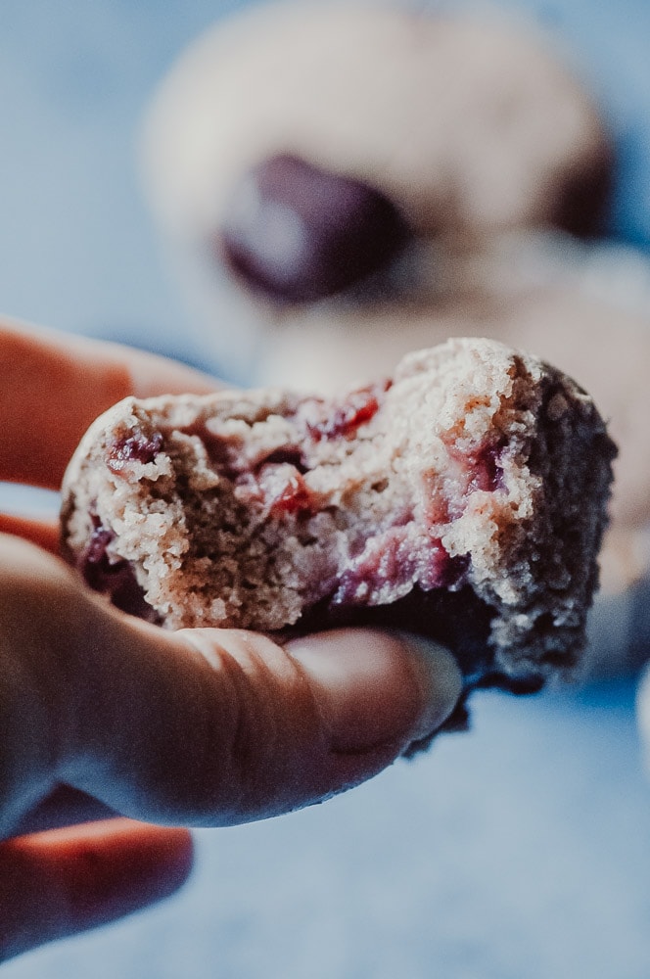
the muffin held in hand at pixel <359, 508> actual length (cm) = 6.0
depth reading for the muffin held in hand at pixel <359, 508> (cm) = 16.2
